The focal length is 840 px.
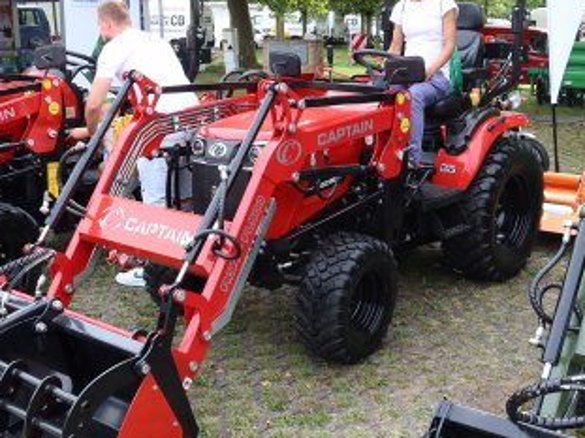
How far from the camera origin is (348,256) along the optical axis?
4040mm

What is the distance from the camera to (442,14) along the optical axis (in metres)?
5.16

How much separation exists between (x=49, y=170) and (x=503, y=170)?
126 inches

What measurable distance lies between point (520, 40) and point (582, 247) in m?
2.40

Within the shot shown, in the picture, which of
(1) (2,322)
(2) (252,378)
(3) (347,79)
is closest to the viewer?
(1) (2,322)

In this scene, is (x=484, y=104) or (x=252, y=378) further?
(x=484, y=104)

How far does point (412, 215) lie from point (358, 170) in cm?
84

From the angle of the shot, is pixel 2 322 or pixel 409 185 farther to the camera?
pixel 409 185

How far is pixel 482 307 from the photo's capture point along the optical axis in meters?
5.11

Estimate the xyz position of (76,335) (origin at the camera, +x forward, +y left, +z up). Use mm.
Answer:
(3558, 908, -490)

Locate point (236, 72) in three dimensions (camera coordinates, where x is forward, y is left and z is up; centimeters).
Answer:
(555, 37, 97)

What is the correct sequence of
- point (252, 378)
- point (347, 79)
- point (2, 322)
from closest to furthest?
1. point (2, 322)
2. point (252, 378)
3. point (347, 79)

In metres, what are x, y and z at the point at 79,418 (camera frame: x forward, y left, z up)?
(3.00, 0.75, -0.71)

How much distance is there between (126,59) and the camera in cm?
535

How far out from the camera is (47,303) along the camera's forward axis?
11.9ft

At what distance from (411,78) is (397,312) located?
145cm

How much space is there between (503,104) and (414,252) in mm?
1234

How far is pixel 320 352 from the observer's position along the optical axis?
13.5 ft

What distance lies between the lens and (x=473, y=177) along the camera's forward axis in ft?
16.9

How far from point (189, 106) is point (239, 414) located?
210cm

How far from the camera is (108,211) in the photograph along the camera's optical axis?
13.4ft

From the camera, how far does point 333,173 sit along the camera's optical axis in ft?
13.7

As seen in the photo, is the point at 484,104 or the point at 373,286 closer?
the point at 373,286
